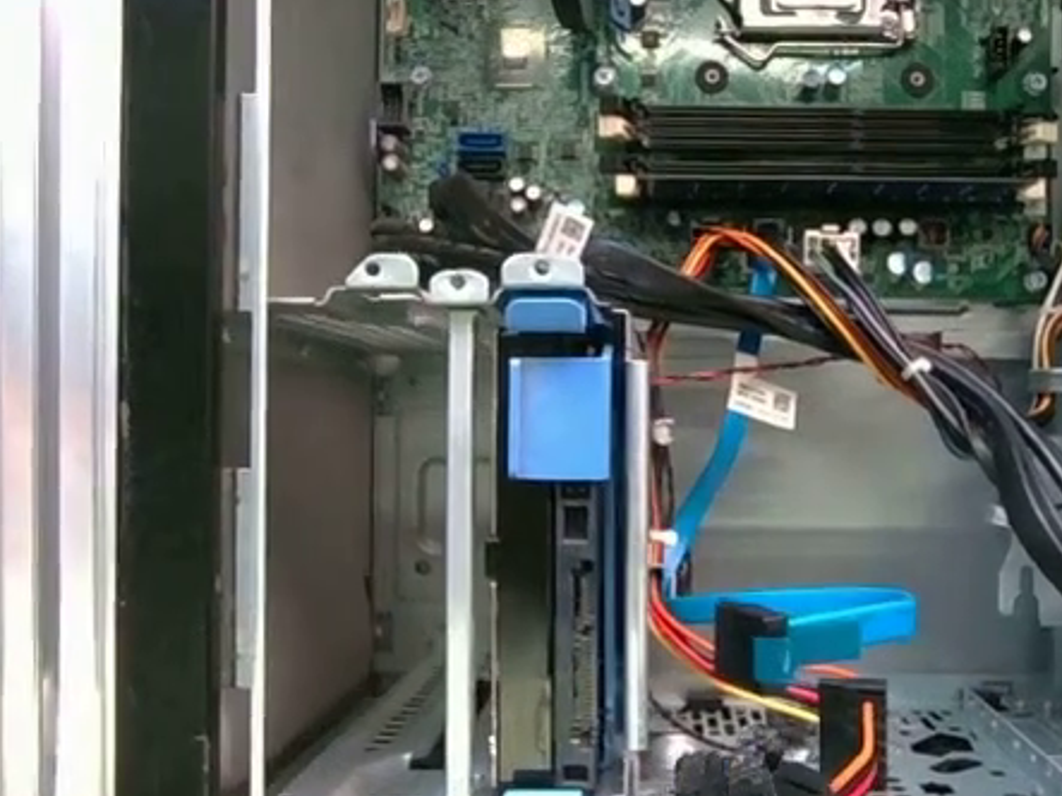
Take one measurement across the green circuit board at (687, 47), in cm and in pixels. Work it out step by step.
Physical span ≈ 24.3 cm
Edges: (382, 47), (1048, 47)
Apparent span = 1048 - 382 = 666 px
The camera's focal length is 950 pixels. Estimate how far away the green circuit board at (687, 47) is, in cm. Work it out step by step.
Depth = focal length * physical span / apparent span = 950 * 24.3 / 666 = 34.7 cm
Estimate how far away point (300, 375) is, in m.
0.278
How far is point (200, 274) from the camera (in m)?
0.185
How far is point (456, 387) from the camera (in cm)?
20.6
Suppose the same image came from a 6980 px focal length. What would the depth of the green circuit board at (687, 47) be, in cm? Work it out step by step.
Depth = focal length * physical span / apparent span = 6980 * 24.3 / 666 = 254.7 cm
